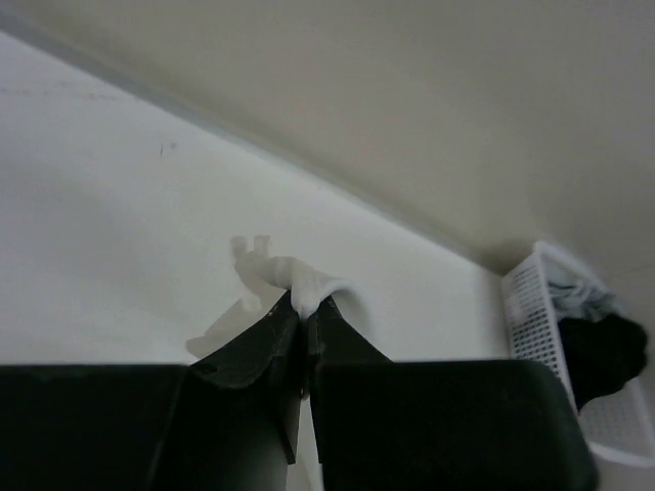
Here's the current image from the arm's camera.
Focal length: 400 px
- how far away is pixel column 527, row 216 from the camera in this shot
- About 652 mm.
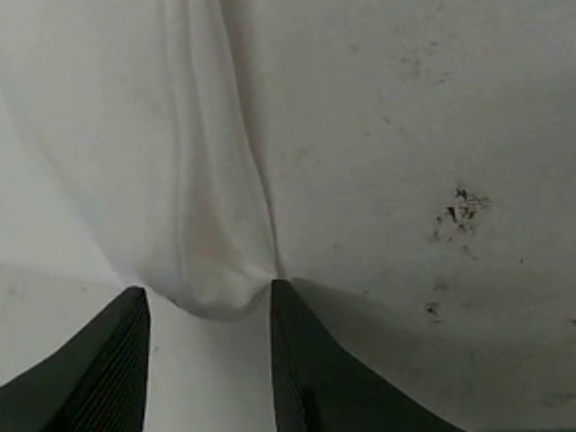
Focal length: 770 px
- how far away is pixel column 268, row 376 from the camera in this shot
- About 158 mm.
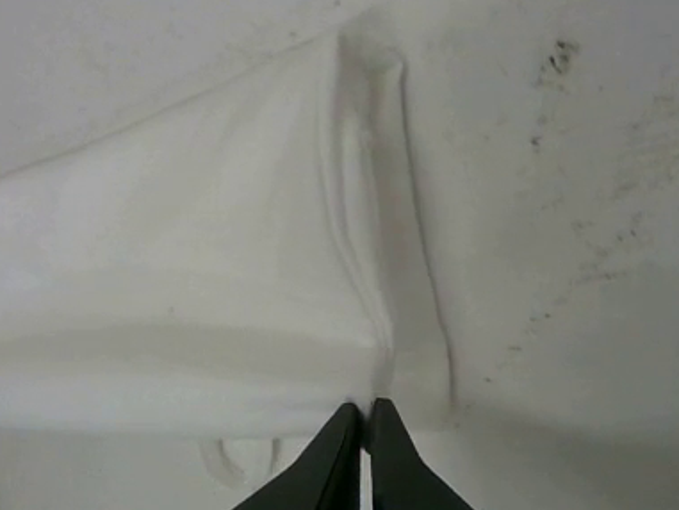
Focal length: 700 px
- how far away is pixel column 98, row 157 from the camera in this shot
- About 278 mm.
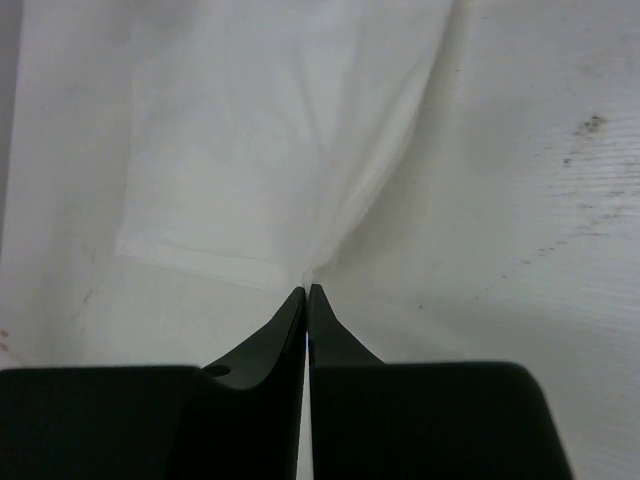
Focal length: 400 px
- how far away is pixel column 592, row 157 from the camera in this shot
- About 171 mm.
